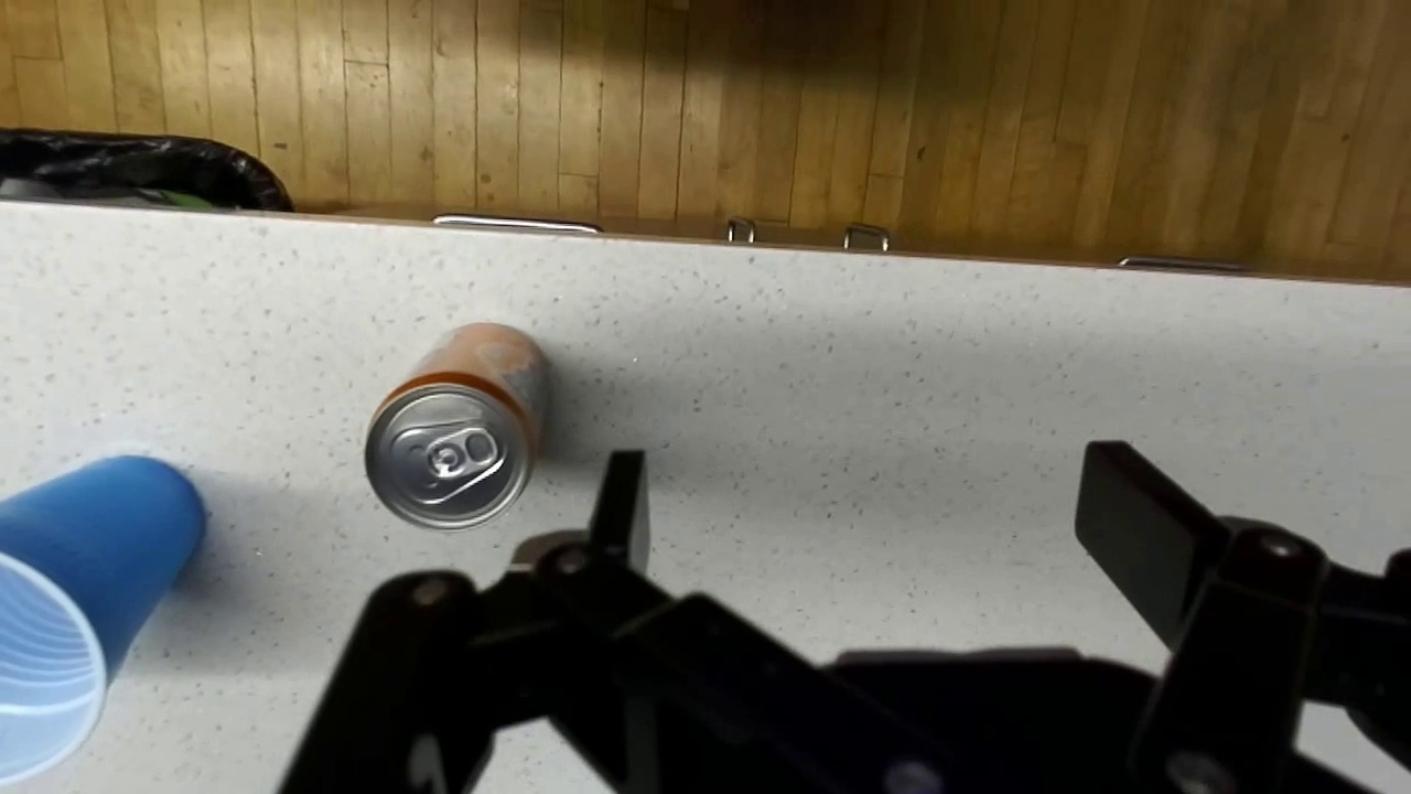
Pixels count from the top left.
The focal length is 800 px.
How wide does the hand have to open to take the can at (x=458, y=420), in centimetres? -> roughly 5.2 centimetres
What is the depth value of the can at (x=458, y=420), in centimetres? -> Its depth is about 27.1 centimetres.
